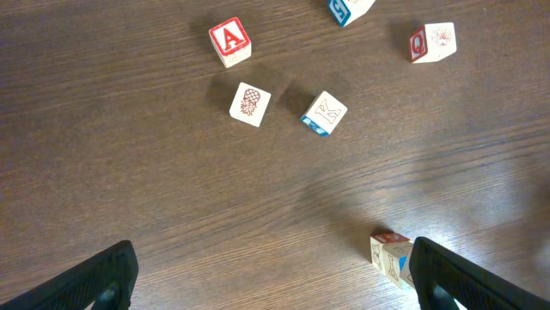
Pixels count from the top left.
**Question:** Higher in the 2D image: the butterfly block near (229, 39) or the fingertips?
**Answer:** the butterfly block near (229, 39)

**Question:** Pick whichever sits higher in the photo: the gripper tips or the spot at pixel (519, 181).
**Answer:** the spot at pixel (519, 181)

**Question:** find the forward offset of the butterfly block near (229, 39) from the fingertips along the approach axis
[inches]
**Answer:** 8.3in

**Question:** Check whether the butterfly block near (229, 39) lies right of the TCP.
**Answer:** no

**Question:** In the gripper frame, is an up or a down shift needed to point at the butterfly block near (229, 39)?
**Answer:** up

